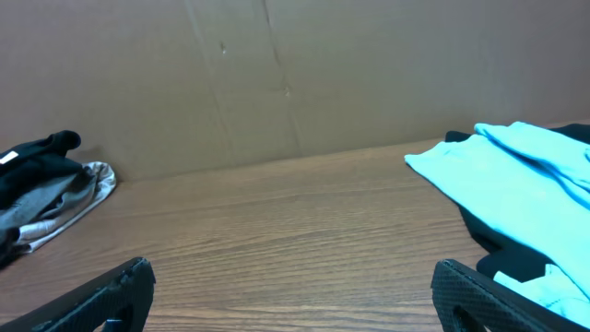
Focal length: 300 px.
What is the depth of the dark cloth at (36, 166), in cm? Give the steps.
Actual size ≈ 7.6 cm
Edge pixels: (25, 143), (43, 180)
Size in pixels = √((43 − 25)² + (180 − 143)²) = 41 px
Depth = focal length × actual size ÷ size in pixels = 300 × 7.6 ÷ 41 = 55.6 cm
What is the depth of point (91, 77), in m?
0.631
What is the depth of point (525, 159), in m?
0.436
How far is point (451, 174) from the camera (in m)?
0.454
